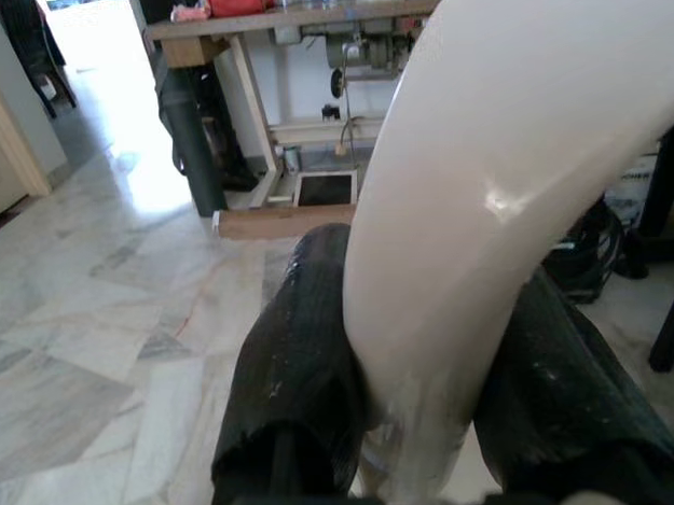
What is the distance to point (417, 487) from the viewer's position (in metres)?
0.08

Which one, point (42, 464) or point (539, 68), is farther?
point (42, 464)

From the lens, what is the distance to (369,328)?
0.06 metres

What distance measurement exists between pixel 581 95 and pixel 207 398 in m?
1.09

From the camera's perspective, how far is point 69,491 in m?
0.89

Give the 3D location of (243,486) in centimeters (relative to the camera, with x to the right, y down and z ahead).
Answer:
(-1.6, 3.9, 7.4)

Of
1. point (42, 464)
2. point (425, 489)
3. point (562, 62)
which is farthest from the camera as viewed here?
point (42, 464)

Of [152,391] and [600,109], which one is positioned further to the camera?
[152,391]

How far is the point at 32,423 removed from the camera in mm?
1026

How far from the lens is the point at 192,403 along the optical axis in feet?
3.35

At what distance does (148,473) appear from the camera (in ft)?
2.96

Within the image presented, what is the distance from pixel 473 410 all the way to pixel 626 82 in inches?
2.04

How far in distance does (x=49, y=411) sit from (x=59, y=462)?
15.9 cm

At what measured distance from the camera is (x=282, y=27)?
131.2cm

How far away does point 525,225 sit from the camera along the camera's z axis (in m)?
0.07

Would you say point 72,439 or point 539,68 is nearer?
point 539,68

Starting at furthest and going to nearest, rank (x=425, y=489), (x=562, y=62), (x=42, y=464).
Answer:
(x=42, y=464) > (x=425, y=489) > (x=562, y=62)

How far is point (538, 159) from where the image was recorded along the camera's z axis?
0.201ft

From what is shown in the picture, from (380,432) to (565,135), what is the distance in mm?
52

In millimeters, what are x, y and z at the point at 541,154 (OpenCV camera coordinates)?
(29, -14, 61)

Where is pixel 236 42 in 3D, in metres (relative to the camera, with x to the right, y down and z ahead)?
(-0.338, -0.709, 1.461)

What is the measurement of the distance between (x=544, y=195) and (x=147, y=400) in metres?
1.15
